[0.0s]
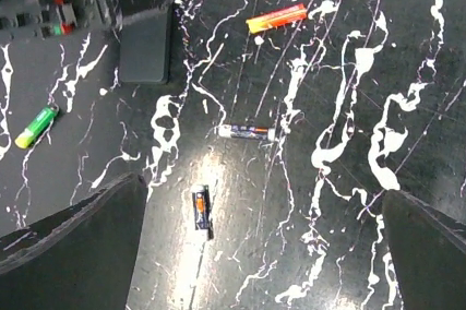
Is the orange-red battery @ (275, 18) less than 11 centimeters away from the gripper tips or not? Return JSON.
{"answer": false}

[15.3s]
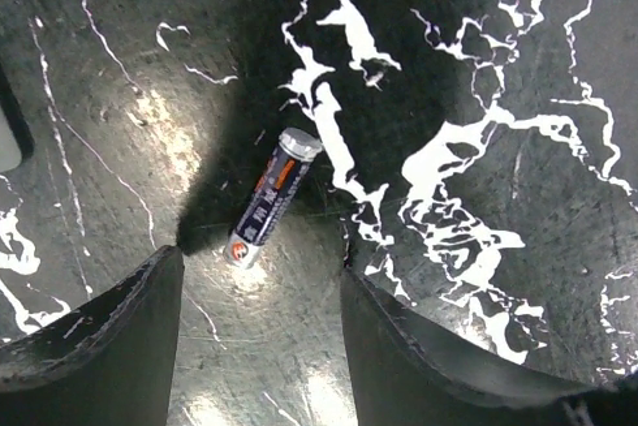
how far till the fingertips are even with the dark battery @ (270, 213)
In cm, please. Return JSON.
{"answer_cm": 0.8}

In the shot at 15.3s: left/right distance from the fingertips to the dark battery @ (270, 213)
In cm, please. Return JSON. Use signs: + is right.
{"right_cm": 0.3}

